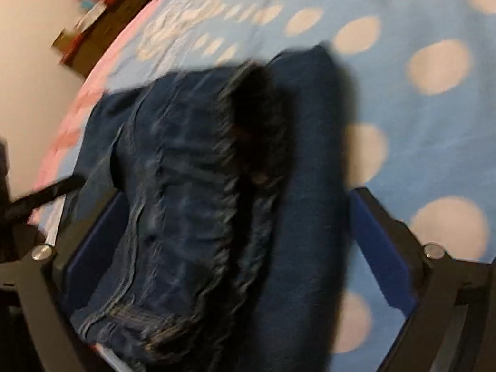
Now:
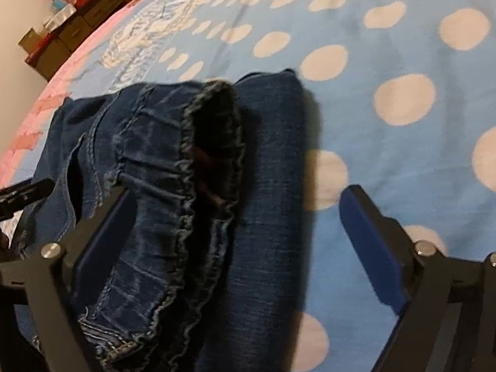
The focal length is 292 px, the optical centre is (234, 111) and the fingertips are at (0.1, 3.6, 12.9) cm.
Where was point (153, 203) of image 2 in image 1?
[196, 187]
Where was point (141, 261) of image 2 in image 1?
[186, 246]
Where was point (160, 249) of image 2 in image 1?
[203, 233]
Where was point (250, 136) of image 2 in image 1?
[289, 112]
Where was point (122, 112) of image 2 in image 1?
[159, 102]
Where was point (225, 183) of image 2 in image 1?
[268, 161]
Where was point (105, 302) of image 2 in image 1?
[151, 288]
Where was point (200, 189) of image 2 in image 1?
[243, 168]
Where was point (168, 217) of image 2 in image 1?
[210, 200]
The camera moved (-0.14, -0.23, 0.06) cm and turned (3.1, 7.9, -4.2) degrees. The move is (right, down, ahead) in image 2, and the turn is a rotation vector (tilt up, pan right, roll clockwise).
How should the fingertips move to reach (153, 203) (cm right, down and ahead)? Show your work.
In image 1: (196, 187)
Lens distortion: small
Corrected for the turn = (196, 187) rotated by (-3.1, -7.9, 4.2) degrees = (147, 202)
Disparity in x = 147 − 153 = -6 px, too small to triangulate
Depth by eye ≈ 13.2 cm
Right of the camera ≈ -3.9 cm
Down from the camera ≈ 4.4 cm
From the fingertips = (right, down, depth) − fingertips = (-3.9, 4.4, 13.2) − (0.1, 3.6, 12.9) = (-4.0, 0.8, 0.3) cm
Between the fingers? maybe
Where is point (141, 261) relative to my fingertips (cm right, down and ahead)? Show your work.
In image 1: (186, 246)
Lens distortion: too large to triangulate
Depth by eye ≈ 12.4 cm
Right of the camera ≈ -4.5 cm
Down from the camera ≈ 7.3 cm
From the fingertips = (right, down, depth) − fingertips = (-4.5, 7.3, 12.4) − (0.1, 3.6, 12.9) = (-4.6, 3.7, -0.5) cm
Between the fingers? no
